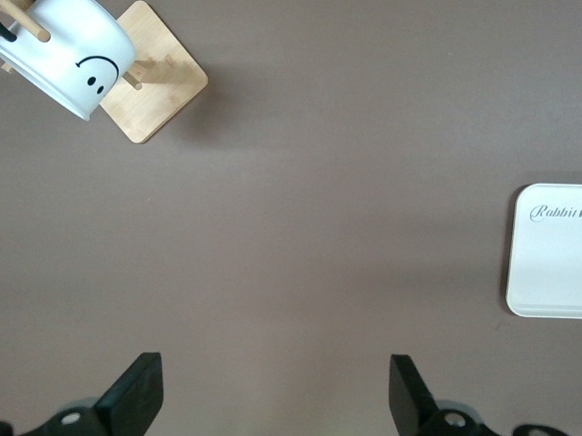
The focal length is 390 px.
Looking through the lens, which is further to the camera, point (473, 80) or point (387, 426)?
point (387, 426)

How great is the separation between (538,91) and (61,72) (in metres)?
0.643

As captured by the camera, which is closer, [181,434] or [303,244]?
[303,244]

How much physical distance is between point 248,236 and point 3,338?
0.481 meters

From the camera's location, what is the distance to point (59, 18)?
13.39 inches

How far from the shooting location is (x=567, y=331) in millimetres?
634

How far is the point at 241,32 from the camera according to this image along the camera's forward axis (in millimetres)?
612

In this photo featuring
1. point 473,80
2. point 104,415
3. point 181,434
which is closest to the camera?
point 104,415

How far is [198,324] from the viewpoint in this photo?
26.37 inches

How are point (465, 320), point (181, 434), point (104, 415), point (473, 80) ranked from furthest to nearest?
point (181, 434) > point (465, 320) > point (473, 80) > point (104, 415)

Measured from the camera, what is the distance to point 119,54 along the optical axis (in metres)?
0.376

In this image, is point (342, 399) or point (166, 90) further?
point (342, 399)

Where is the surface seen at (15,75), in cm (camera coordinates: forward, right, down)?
(64.1, -44.7, -23.1)

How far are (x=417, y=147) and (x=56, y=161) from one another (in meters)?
0.595

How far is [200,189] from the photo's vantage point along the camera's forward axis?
643mm

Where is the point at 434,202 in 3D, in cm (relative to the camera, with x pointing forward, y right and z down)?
(62.3, 23.4, -2.6)

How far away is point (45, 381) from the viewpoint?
698mm

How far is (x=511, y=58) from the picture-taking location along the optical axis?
0.592 m

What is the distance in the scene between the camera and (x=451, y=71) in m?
0.600

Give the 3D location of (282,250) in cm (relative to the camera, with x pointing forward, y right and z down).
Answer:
(64.7, -1.5, 5.5)

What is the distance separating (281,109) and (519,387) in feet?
2.051

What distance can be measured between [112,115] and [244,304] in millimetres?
376

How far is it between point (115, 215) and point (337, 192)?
375 millimetres
